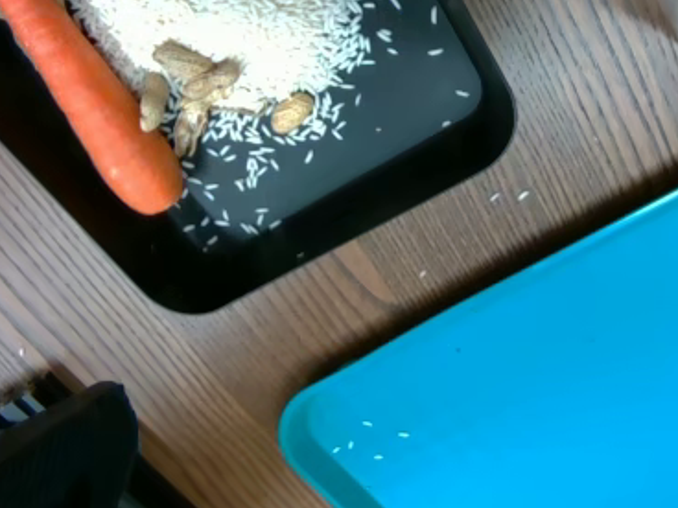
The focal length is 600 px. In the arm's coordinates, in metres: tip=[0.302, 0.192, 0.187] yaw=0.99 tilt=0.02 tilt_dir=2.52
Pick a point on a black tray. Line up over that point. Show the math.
Black tray: at (424, 135)
Where the gripper would land: (419, 97)
Offset right in the picture ~ 0.002 m
Offset up in the picture ~ -0.018 m
Picture right, in the arm's axes = (cos(yaw), sin(yaw)) = (cos(0.99), sin(0.99)) = (0.549, 0.836)
Picture up, in the arm's axes = (-sin(yaw), cos(yaw)) = (-0.836, 0.549)
Move = offset right * picture right + offset up * picture up = 0.002 * (0.549, 0.836) + (-0.018) * (-0.836, 0.549) = (0.016, -0.008) m
Goal = tip + move = (0.302, 0.192) + (0.016, -0.008) = (0.318, 0.184) m
Distance to move = sqrt(0.016**2 + (-0.008)**2) = 0.018 m
Lined up already (within 0.02 m)? 0.018 < 0.02, so yes
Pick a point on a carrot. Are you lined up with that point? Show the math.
Carrot: at (133, 157)
Where the gripper would land: (419, 97)
Offset right in the picture ~ -0.122 m
Offset up in the picture ~ -0.020 m
Picture right, in the arm's axes = (cos(yaw), sin(yaw)) = (cos(0.99), sin(0.99)) = (0.549, 0.836)
Picture up, in the arm's axes = (-sin(yaw), cos(yaw)) = (-0.836, 0.549)
Move = offset right * picture right + offset up * picture up = -0.122 * (0.549, 0.836) + (-0.020) * (-0.836, 0.549) = (-0.050, -0.113) m
Goal = tip + move = (0.302, 0.192) + (-0.050, -0.113) = (0.252, 0.079) m
Distance to move = sqrt((-0.050)**2 + (-0.113)**2) = 0.124 m
Lined up (within 0.02 m)? 0.124 >= 0.02, so no
